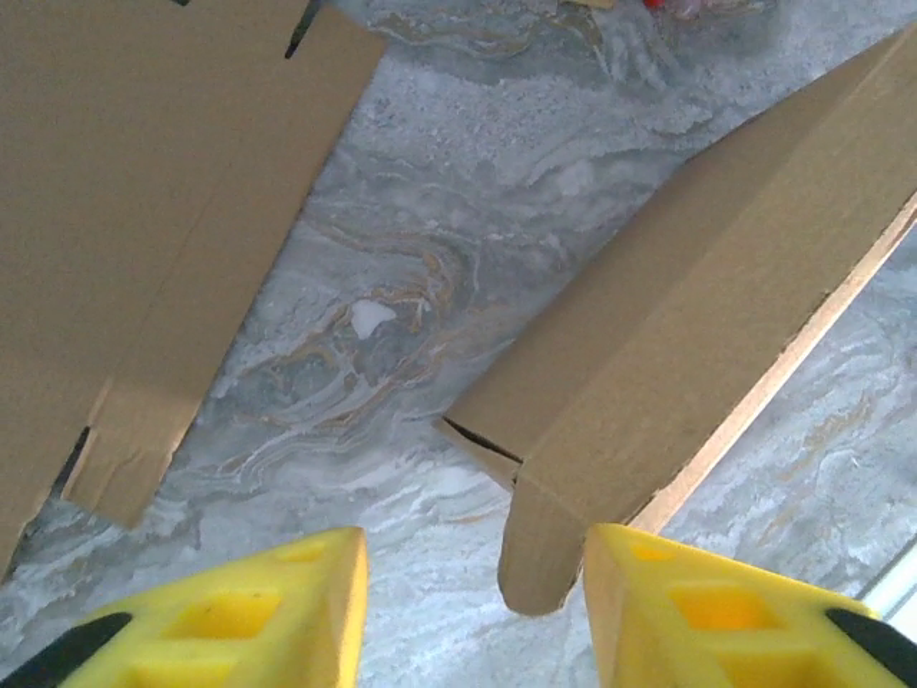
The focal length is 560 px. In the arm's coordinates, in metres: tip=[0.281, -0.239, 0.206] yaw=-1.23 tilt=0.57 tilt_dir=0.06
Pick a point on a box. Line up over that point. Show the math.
Box: pixel (609, 409)
Where the gripper would land: (409, 451)
Offset right in the picture ≈ 0.046 m
Offset up in the picture ≈ 0.023 m
Picture right, in the arm's axes = (cos(yaw), sin(yaw)) = (cos(-1.23), sin(-1.23)) = (0.334, -0.942)
Picture up, in the arm's axes = (-sin(yaw), cos(yaw)) = (0.942, 0.334)
Move = offset right × picture right + offset up × picture up = 0.046 × (0.334, -0.942) + 0.023 × (0.942, 0.334) = (0.037, -0.036) m
Target = tip + move = (0.281, -0.239) + (0.037, -0.036) = (0.318, -0.275) m
Distance to move = √(0.037² + (-0.036)²) = 0.052 m
Already lined up (within 0.02 m)? 0.052 ≥ 0.02, so no
